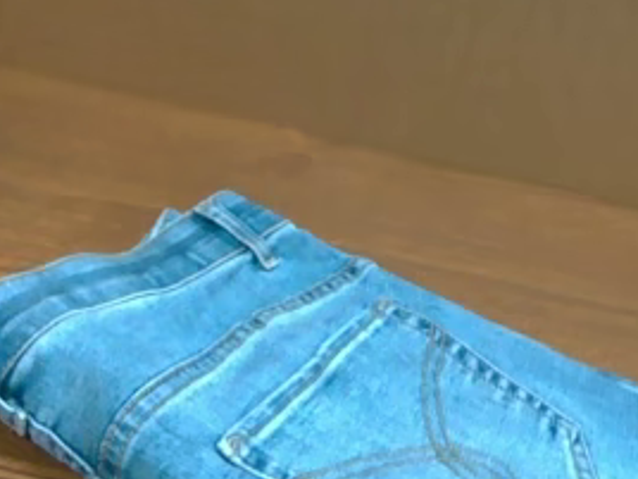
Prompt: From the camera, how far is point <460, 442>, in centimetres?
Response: 31.9 centimetres.

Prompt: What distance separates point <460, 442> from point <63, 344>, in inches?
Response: 6.5 inches.

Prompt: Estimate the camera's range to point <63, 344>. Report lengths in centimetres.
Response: 29.9 centimetres.

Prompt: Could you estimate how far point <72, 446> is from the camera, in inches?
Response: 11.0 inches.

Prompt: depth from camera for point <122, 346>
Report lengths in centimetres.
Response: 30.4 centimetres.

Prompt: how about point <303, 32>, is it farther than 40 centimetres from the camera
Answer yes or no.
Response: Yes.

